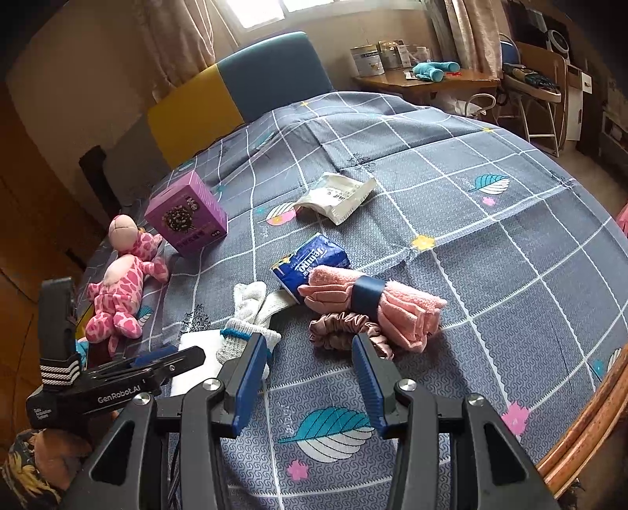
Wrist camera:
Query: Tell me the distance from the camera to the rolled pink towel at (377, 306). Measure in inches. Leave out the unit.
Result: 7.2
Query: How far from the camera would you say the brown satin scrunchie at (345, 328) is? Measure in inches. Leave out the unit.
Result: 7.6
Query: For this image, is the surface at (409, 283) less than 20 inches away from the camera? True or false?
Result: true
